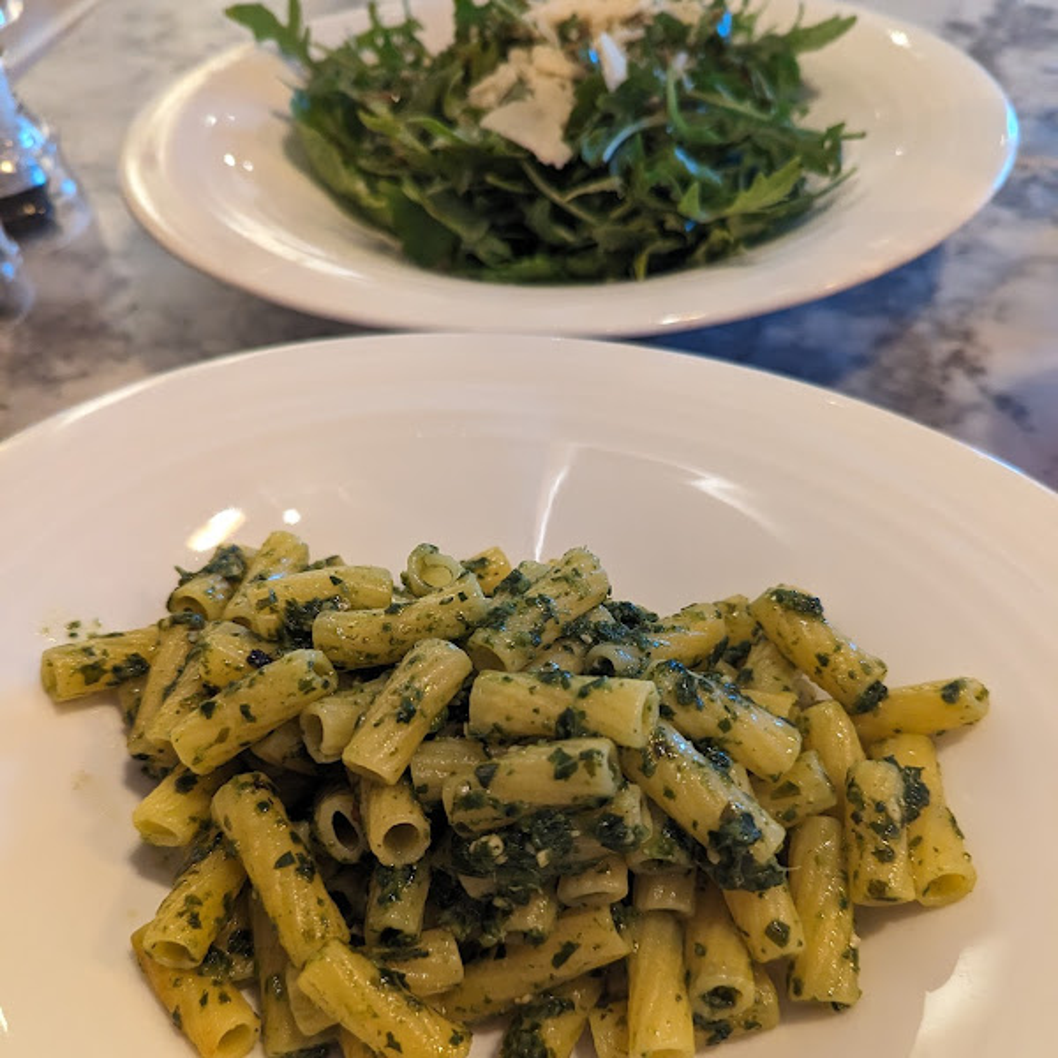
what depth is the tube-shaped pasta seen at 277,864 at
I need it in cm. That's 32.8cm.
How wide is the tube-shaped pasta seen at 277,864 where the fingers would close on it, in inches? 0.5in or so.
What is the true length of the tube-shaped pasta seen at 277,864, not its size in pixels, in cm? Roughly 3.8cm.
